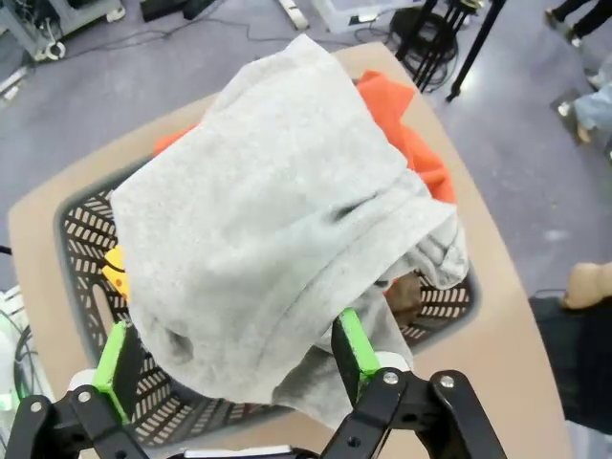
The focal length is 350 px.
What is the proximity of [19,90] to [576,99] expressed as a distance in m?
3.086

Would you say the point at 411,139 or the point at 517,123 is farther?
the point at 517,123

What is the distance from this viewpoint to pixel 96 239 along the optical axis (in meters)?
0.297

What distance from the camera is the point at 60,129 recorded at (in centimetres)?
135.4

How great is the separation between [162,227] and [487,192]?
4.758 ft

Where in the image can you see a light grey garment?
(277, 220)

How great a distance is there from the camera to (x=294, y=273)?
13.8 centimetres

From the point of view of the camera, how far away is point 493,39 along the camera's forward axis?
5.064 feet

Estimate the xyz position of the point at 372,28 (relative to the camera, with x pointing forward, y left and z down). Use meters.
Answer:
(1.491, -0.335, -1.042)

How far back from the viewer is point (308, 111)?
0.173 m

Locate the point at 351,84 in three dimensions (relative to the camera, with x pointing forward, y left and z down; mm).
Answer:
(191, -27, -90)

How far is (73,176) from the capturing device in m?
0.381

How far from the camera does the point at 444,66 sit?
4.822ft

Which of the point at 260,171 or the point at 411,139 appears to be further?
the point at 411,139

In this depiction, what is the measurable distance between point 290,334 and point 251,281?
2.8 cm

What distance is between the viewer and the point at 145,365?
0.980ft

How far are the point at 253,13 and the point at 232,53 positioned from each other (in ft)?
0.949
